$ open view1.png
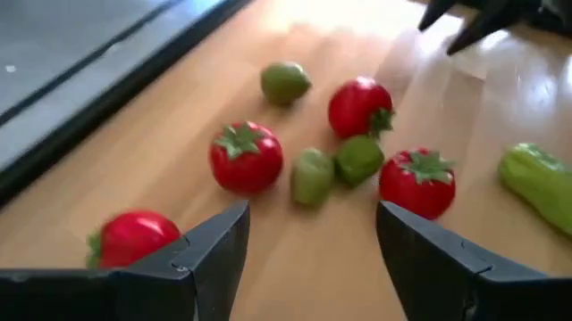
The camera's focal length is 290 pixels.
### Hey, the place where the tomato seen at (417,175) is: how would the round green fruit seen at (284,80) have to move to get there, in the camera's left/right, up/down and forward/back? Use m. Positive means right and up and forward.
(+0.113, -0.105, -0.087)

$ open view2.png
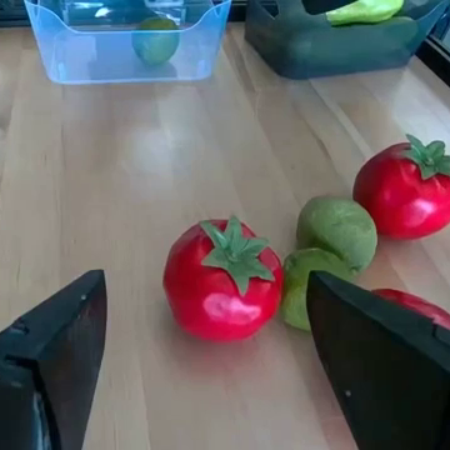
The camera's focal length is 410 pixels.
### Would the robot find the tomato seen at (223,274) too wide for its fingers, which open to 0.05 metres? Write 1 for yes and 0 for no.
1

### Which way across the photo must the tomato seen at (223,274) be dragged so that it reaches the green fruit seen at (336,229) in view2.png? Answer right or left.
right

